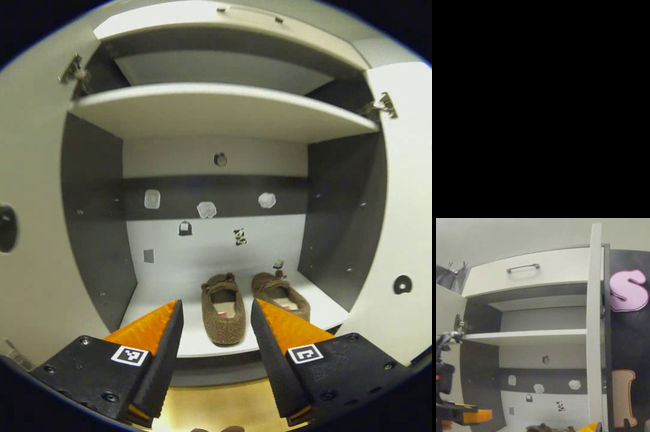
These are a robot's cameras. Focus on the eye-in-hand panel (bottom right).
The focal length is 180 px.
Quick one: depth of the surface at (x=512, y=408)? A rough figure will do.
About 78 centimetres.
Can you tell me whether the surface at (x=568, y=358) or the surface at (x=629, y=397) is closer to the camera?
The surface at (x=629, y=397).
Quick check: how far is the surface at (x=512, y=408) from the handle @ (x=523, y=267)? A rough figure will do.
About 69 centimetres.
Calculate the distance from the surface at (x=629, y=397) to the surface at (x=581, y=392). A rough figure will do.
About 21 centimetres.
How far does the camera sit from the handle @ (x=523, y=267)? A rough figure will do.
About 56 centimetres.
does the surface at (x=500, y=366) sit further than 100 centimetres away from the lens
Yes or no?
No.
